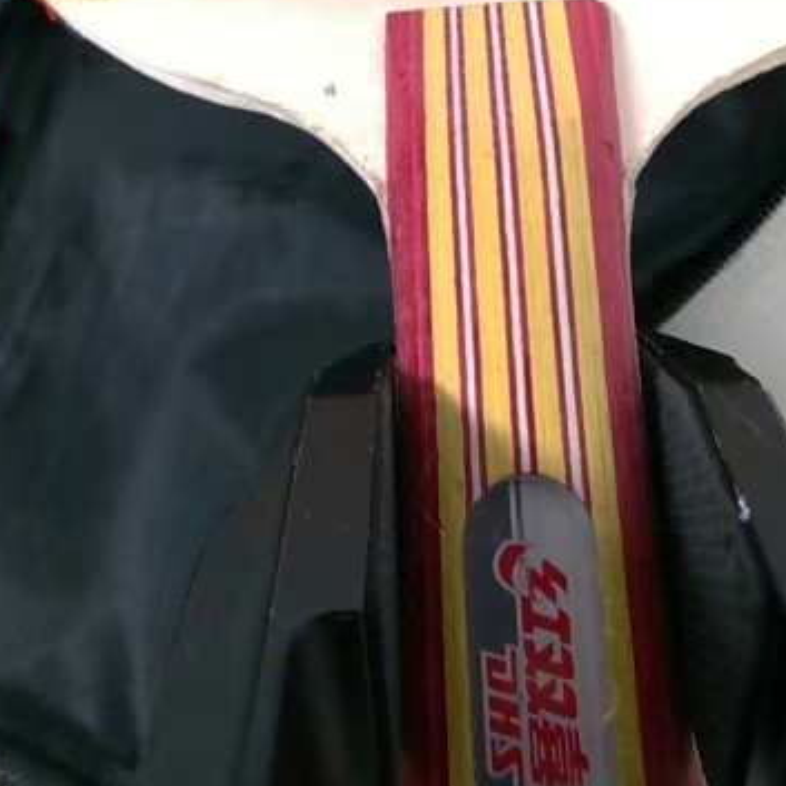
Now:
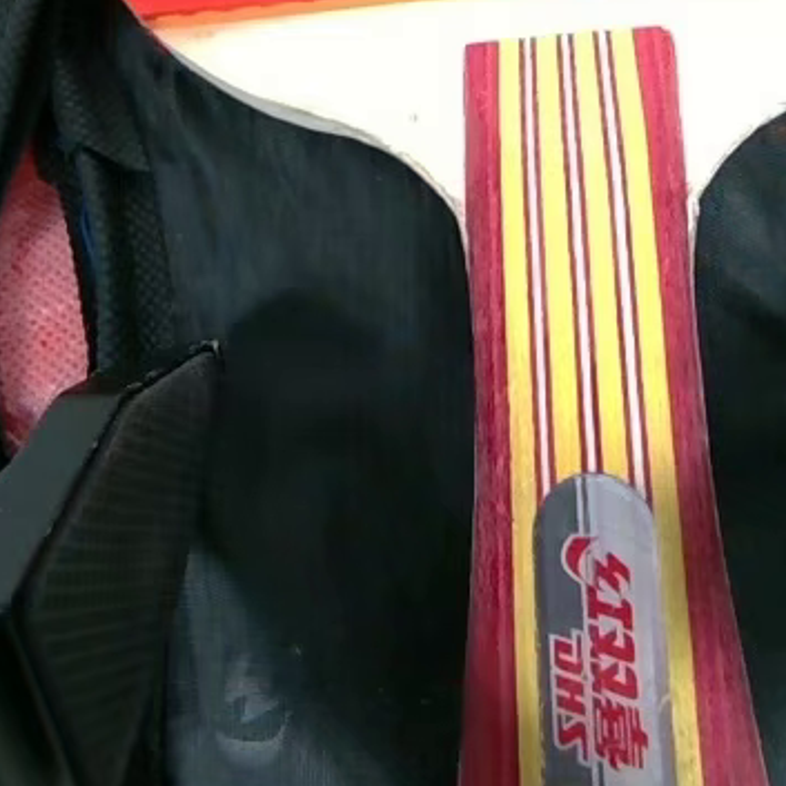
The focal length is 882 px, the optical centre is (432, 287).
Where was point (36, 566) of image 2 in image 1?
on the gripper
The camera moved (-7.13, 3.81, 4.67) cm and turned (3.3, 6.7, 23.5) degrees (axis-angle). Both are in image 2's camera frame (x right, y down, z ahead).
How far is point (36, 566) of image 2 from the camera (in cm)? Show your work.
Same point in image 1: it moves with the camera, so can't triangulate
Estimated depth ~ 6.1 cm
